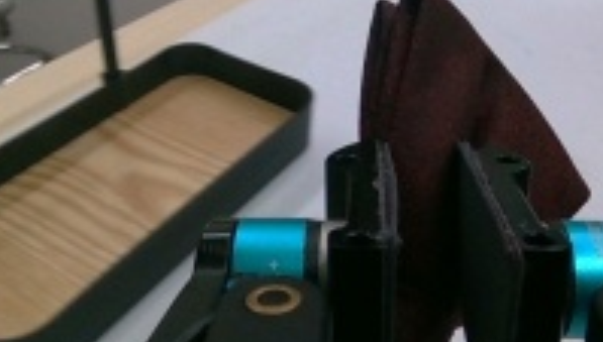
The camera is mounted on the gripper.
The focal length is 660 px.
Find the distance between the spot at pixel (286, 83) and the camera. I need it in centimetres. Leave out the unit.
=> 36.1
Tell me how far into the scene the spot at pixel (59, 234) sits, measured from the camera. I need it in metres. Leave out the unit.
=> 0.300
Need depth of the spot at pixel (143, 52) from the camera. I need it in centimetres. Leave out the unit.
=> 43.5
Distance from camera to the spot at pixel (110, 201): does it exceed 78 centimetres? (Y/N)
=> N
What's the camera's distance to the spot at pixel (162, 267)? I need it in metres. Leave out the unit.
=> 0.286
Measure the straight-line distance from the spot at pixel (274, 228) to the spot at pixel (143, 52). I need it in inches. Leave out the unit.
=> 14.7
